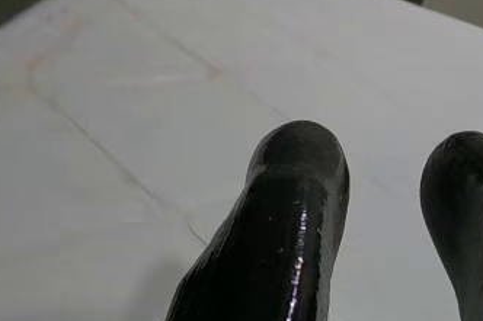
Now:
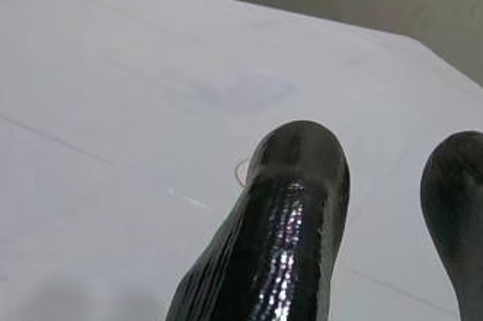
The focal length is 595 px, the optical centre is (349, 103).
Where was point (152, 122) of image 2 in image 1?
[480, 122]
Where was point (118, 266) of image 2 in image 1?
hidden
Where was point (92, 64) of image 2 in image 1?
[429, 73]
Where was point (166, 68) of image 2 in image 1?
[482, 87]
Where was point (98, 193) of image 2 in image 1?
hidden
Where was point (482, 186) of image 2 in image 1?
on the gripper
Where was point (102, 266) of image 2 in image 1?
hidden
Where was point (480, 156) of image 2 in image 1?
on the gripper
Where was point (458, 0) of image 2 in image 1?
out of view
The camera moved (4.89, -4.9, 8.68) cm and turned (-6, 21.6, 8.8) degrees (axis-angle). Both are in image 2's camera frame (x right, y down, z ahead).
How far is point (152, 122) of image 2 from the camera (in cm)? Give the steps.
In image 1: (480, 122)
Lens distortion: small
With the camera's turn undone = (480, 122) rotated by (6, -21.6, -8.8) degrees = (250, 56)
Shift in x = 250 - 152 = 98 px
Pixels from centre = 250 - 349 = -99 px
Depth = (focal length × move right - pixels from centre × move ahead) / shift = (595 × 4.89 - (-99) × 8.68) / 98 = (2909.55 - (-859.32)) / 98 = 3768.87 / 98 = 38.5 cm
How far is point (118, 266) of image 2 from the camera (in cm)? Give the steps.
In image 1: hidden, so can't triangulate
Depth by eye ≈ 25.4 cm
